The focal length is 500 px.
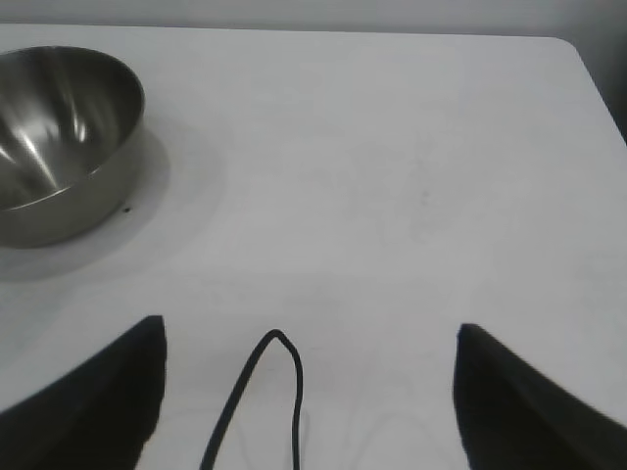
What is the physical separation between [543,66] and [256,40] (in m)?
0.344

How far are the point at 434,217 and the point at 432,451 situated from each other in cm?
19.2

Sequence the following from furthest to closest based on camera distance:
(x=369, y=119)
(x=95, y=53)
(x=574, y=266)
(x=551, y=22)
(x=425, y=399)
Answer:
(x=551, y=22) > (x=369, y=119) > (x=95, y=53) > (x=574, y=266) > (x=425, y=399)

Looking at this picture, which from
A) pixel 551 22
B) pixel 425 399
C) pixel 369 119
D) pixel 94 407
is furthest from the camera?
pixel 551 22

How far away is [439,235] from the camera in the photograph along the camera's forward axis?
1.361 feet

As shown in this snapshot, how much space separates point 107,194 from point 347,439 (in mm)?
259

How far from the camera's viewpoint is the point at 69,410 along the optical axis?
78mm

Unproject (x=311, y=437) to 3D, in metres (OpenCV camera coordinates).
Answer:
(-0.004, 0.130, 0.308)

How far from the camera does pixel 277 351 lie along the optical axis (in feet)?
1.133

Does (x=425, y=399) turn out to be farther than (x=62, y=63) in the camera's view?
No

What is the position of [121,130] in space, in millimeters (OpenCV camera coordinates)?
(-177, -85, 459)

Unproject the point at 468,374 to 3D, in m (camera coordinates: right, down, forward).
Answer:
(0.034, 0.034, 0.113)

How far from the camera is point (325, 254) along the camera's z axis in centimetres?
40.4

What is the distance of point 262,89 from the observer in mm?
564

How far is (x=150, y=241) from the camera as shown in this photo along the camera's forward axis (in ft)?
1.371

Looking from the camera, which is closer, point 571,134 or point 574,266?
point 574,266

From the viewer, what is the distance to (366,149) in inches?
19.36

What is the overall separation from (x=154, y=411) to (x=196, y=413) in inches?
8.86

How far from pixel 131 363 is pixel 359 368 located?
259 mm

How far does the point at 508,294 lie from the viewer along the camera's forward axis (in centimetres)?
37.4

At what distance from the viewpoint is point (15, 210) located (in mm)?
340

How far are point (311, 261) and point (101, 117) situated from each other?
25.0 cm

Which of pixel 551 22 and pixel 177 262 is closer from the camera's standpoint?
pixel 177 262
